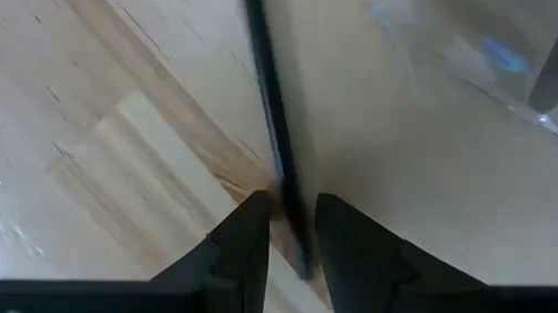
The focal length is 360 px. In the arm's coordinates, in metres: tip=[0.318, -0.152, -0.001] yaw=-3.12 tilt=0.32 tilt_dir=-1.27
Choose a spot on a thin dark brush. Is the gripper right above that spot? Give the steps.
Thin dark brush: pixel (267, 111)
Spot straight below the gripper: (300, 210)
Error right in the image ≈ -0.009 m
Error up in the image ≈ 0.029 m
Image right, in the arm's axes = (cos(yaw), sin(yaw)) = (cos(-3.12), sin(-3.12)) = (-1.000, -0.022)
Image up, in the arm's axes = (-sin(yaw), cos(yaw)) = (0.022, -1.000)
Move = error right × image right + error up × image up = -0.009 × (-1.000, -0.022) + 0.029 × (0.022, -1.000) = (0.010, -0.029) m
Target = tip + move = (0.318, -0.152) + (0.010, -0.029) = (0.328, -0.181) m
Length of the move = √(0.010² + (-0.029)²) = 0.031 m
Lined up (within 0.02 m)? 0.031 ≥ 0.02, so no
